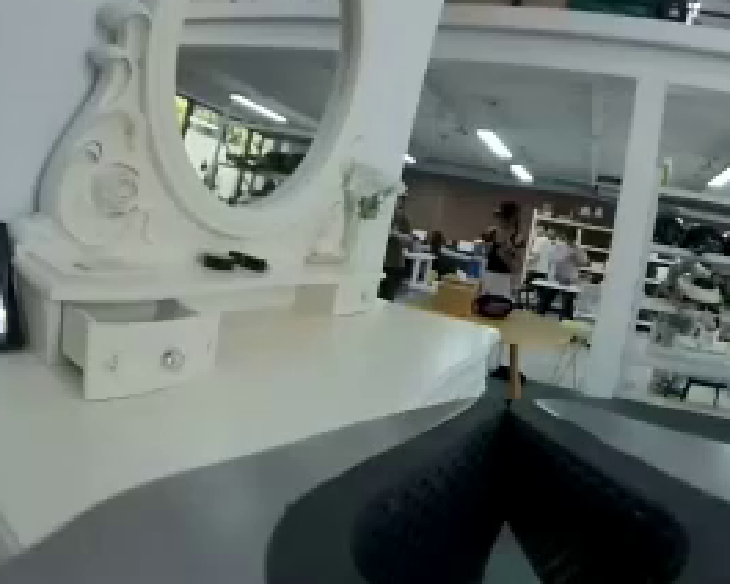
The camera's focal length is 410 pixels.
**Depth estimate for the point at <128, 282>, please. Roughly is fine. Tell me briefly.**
Close to 19 in.

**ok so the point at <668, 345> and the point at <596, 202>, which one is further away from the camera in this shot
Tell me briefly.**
The point at <596, 202> is farther.

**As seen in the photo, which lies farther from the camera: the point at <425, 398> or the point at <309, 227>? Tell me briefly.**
The point at <309, 227> sits farther back.

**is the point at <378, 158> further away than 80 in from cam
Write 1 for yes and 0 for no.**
0

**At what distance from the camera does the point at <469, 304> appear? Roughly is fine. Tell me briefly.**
Approximately 55 in.

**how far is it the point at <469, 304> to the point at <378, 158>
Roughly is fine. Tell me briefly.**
Close to 23 in.

